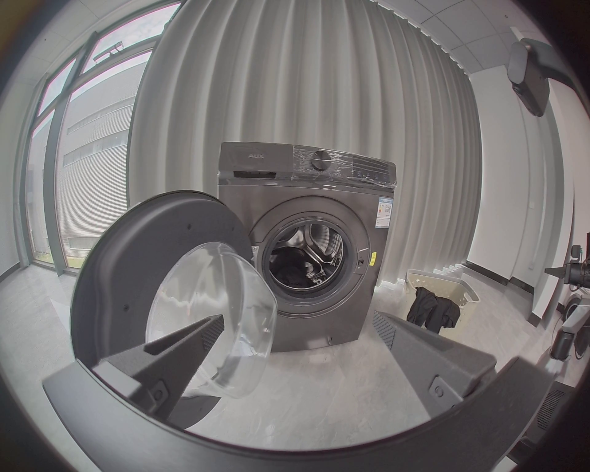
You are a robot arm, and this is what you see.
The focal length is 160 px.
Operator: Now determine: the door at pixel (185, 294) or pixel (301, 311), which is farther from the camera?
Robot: Pixel (301, 311).
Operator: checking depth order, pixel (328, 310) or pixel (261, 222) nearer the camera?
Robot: Pixel (261, 222).
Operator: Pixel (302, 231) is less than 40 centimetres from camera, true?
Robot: No.
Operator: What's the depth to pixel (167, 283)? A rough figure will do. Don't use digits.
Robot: Sixteen centimetres.
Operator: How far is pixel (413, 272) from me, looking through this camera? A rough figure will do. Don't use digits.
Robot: Seventy-seven centimetres.
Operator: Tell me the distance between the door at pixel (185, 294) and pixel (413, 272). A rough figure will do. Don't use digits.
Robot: One hundred two centimetres.
